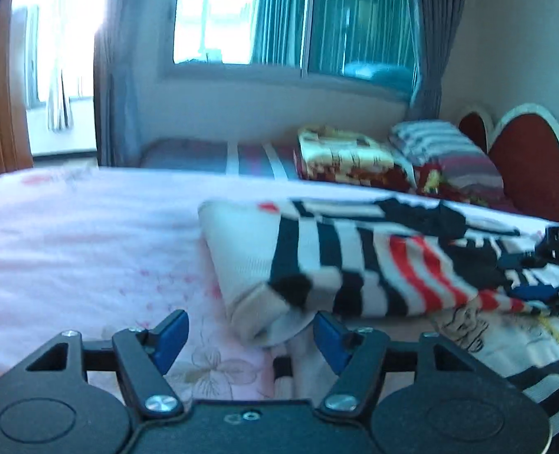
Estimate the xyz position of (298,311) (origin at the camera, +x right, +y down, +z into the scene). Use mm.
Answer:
(14, 58, 203)

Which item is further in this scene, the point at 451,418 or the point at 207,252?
the point at 207,252

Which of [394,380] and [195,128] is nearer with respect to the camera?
[394,380]

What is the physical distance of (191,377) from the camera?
15.9 cm

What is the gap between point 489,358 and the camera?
19.0 cm

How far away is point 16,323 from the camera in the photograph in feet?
0.480

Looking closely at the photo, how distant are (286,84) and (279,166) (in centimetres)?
63.2

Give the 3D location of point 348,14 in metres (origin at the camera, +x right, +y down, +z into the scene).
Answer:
(0.506, -1.458, 1.680)

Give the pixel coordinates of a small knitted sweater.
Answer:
(347,263)

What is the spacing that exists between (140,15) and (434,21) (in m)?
1.828

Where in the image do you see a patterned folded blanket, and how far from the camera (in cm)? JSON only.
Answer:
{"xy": [347, 157], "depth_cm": 126.4}

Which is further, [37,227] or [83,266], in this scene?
[37,227]

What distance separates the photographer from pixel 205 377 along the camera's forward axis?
0.161 metres

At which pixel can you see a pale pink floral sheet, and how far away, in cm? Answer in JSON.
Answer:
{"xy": [55, 251], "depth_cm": 22.3}

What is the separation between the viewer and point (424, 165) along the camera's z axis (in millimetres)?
1383

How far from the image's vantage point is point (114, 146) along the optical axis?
153.7 cm

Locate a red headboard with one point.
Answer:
[527,161]

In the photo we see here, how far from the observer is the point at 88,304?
18.4 cm

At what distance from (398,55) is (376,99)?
487 mm

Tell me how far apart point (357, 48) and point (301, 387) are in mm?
2192

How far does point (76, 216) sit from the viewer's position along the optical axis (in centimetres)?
28.5
